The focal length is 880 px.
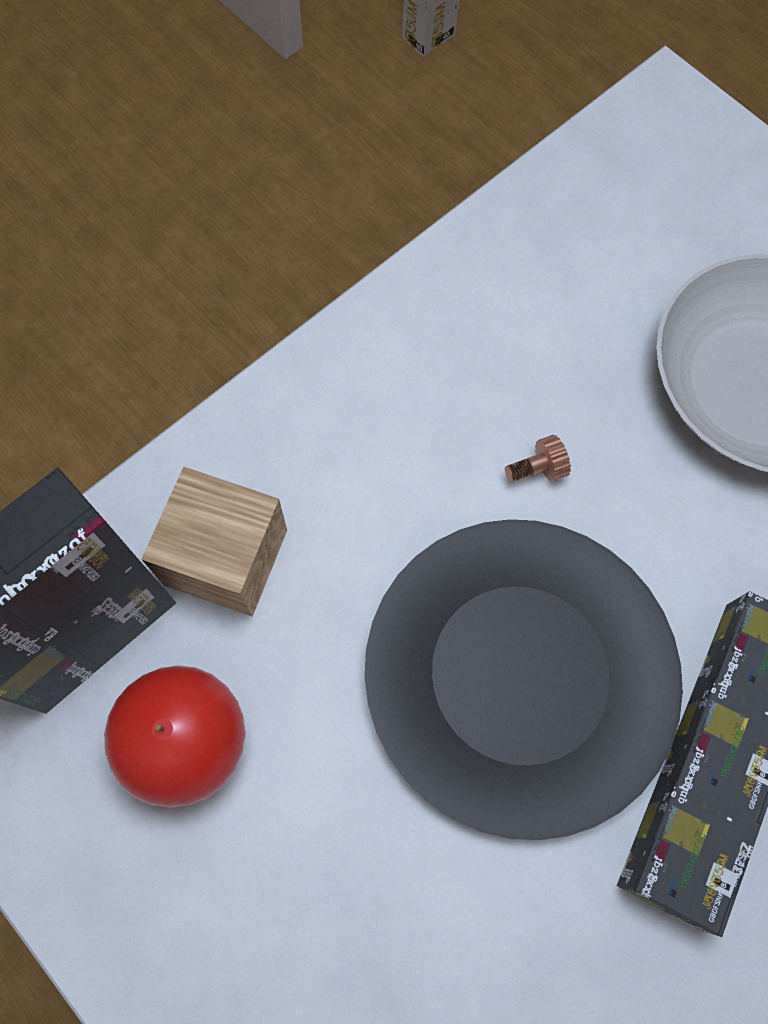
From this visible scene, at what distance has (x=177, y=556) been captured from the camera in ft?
1.645

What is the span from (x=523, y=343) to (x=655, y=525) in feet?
0.510

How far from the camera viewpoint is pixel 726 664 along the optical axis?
51.2 cm

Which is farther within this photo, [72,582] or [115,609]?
[115,609]

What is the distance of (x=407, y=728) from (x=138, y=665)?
0.168 meters

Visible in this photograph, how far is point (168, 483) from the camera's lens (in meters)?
0.579

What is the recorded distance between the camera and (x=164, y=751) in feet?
1.501

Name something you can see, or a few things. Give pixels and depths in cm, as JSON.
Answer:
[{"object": "bolt", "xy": [543, 461], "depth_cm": 56.9}, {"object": "cube", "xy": [216, 541], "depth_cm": 50.5}]

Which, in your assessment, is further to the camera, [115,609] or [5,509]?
[115,609]

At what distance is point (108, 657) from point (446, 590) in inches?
8.26

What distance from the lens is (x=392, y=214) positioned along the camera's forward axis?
5.224ft

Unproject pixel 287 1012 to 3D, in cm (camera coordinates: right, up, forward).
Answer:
(-5.3, -27.2, 48.1)

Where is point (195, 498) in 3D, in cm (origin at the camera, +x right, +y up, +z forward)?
(-10.9, 0.8, 51.3)

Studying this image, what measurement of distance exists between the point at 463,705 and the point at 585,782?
0.082 m

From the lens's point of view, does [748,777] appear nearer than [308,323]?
Yes

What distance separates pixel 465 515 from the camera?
0.577 meters

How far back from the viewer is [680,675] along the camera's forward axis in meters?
0.532

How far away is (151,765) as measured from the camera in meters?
0.457
